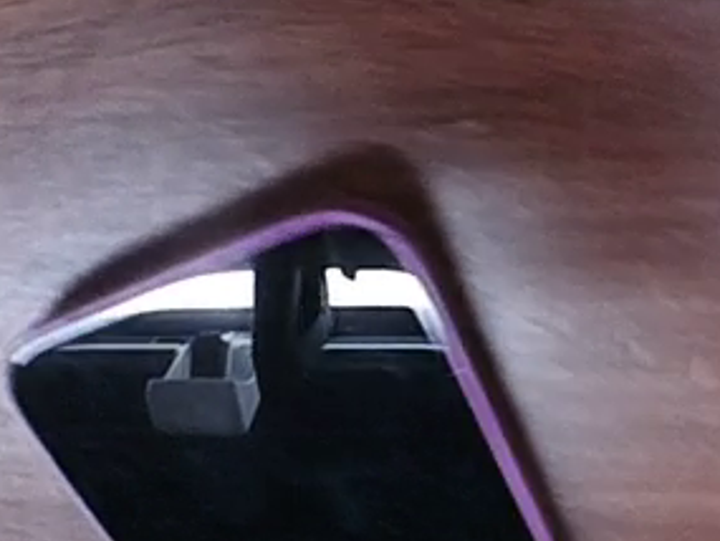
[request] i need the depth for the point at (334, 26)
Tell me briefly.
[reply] 10.9 cm.
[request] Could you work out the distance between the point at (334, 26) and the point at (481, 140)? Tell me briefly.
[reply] Somewhere around 2.5 cm.
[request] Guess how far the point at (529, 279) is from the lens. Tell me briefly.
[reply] 12.0 cm or so.
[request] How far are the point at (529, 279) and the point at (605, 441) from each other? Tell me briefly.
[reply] I'd say 3.1 cm.
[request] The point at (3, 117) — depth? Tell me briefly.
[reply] Close to 12.0 cm.
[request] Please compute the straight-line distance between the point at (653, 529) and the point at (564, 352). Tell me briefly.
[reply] Around 3.9 cm.
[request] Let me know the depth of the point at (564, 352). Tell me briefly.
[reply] It's roughly 12.3 cm from the lens.
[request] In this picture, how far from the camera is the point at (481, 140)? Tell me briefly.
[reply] 11.3 cm, roughly.
